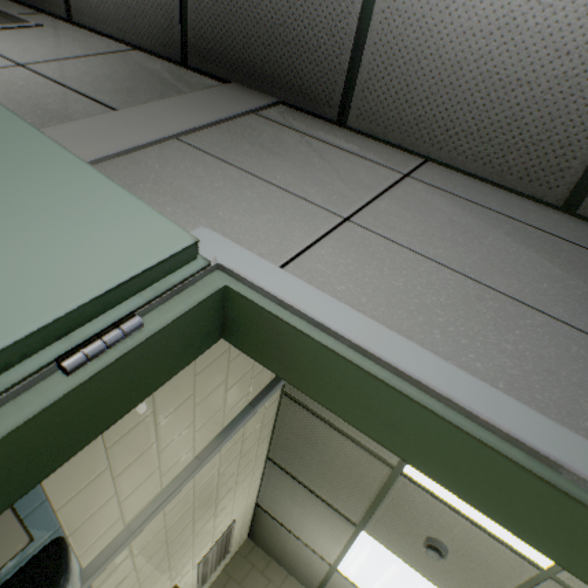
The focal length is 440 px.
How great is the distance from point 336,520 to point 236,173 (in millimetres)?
3347

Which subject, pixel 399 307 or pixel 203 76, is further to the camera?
pixel 203 76

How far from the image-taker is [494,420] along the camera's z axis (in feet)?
2.89

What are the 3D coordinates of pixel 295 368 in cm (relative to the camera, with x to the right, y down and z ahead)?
(0, 19, 109)

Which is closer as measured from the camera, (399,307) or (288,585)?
(399,307)

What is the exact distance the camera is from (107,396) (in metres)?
0.90

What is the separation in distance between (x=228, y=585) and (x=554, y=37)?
18.3ft

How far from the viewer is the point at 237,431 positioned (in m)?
2.82

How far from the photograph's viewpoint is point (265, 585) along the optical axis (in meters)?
4.93

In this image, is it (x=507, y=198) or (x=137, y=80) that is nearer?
(x=507, y=198)

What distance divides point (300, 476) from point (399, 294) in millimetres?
3077

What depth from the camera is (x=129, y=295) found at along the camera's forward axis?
3.09ft

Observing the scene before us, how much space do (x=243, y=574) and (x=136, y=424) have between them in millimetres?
4170

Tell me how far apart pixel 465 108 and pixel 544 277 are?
0.77 meters

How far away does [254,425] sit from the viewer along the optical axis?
3241mm

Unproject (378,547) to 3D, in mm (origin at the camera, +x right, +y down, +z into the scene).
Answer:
(700, 2112, 3626)

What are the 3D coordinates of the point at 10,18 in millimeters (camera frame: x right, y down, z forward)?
(-1734, -1677, 2642)

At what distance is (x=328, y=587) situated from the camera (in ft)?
15.1

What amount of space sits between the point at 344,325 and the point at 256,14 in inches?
67.5

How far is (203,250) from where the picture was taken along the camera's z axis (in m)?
1.15

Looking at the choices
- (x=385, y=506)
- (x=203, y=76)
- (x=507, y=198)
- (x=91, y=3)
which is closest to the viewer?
(x=507, y=198)

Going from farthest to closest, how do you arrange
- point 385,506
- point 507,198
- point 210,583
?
point 210,583 → point 385,506 → point 507,198

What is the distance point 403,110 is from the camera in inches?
73.7
